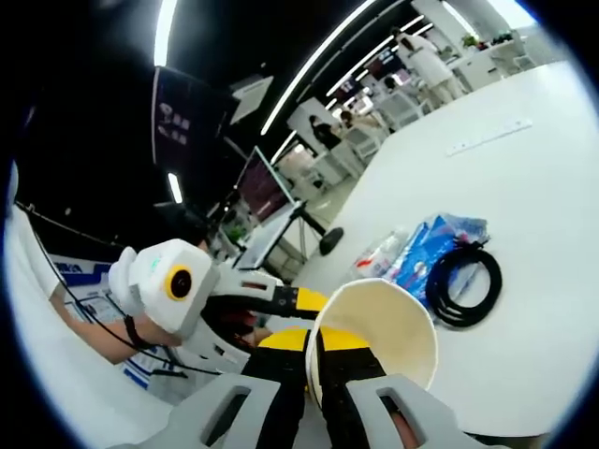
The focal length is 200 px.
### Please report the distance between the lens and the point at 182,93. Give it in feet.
1.3 ft or so.

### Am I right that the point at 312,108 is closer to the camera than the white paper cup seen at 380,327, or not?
No.

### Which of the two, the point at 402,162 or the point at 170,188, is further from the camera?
It's the point at 170,188.

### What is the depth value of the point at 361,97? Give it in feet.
I'd say 9.4 ft.

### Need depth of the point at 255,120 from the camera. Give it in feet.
The camera is 13.8 ft from the point at 255,120.

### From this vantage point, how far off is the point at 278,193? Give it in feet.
Close to 2.1 ft.

